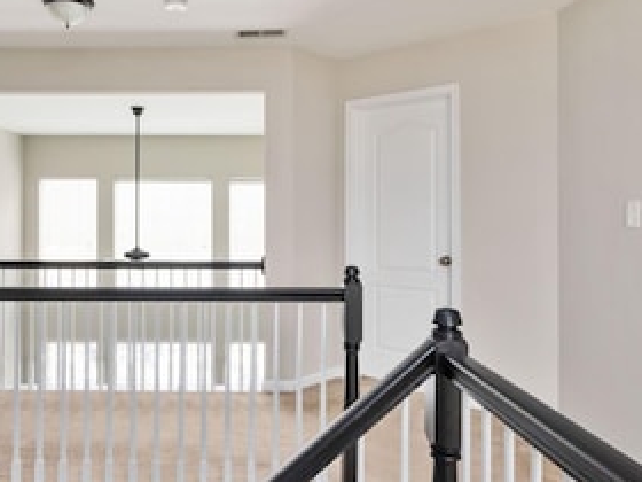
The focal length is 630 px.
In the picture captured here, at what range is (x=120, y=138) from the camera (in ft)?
25.0

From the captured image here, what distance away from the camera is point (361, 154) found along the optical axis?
4596 mm

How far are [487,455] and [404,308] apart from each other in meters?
3.34

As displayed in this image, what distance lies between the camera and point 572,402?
3.75m

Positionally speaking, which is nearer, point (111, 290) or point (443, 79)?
point (111, 290)

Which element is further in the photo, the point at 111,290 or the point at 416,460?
the point at 416,460

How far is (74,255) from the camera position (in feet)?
25.2

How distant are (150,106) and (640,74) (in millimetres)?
3749

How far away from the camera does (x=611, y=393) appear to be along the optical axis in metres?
3.38

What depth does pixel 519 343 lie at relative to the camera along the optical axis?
403cm

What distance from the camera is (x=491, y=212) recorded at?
412 cm

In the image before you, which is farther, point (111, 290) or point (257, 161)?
point (257, 161)

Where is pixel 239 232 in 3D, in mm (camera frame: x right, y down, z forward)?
(-1081, -110, 7994)

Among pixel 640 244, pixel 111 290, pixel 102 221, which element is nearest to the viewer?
pixel 111 290

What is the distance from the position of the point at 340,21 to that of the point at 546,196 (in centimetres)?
156

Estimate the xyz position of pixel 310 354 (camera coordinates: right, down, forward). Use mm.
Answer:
(-107, 779, 4469)

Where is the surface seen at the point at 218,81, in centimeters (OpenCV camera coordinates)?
(-72, -110, 427)

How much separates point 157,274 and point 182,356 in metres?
4.47

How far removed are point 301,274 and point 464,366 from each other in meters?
3.24

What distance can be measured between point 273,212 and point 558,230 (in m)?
1.69

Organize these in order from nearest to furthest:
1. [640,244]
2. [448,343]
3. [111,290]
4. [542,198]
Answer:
[448,343] → [111,290] → [640,244] → [542,198]

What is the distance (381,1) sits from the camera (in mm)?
3455

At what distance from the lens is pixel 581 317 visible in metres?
3.66
